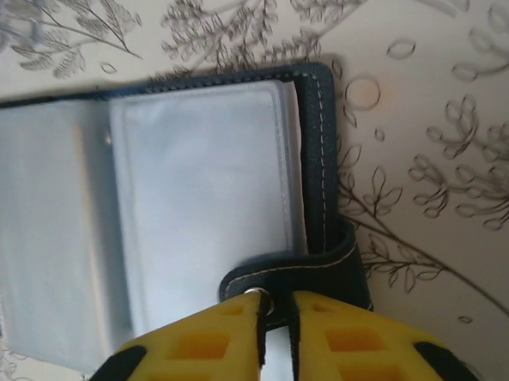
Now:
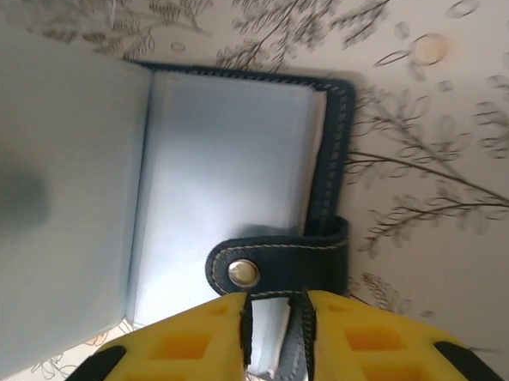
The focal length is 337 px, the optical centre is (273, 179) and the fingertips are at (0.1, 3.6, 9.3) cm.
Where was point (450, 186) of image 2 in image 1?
[380, 241]
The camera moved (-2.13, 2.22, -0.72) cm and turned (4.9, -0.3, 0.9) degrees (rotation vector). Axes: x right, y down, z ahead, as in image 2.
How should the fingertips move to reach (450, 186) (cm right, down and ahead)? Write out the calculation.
Same point in image 1: (380, 241)
Lens distortion: small
With the camera's turn undone = (380, 241) rotated by (-4.9, 0.3, -0.9) degrees = (385, 270)
Shift in y = 270 - 186 = 84 px
Pixels from centre = 270 - 179 = 91 px
Depth = (focal length * move down - pixels from centre * move ahead) / shift = (337 * 2.22 - 91 * (-0.72)) / 84 = (748.14 - (-65.52)) / 84 = 813.66 / 84 = 9.7 cm
Right of the camera = (x - centre x) * depth / focal length = (450 - 273) * 9.7 / 337 = 5.1 cm
Down from the camera = (y - centre y) * depth / focal length = (186 - 179) * 9.7 / 337 = 0.2 cm
Offset = (right, down, depth) - fingertips = (5.1, 0.2, 9.7) - (0.1, 3.6, 9.3) = (5.0, -3.4, 0.4) cm
Would closing now pinch that exact spot? no
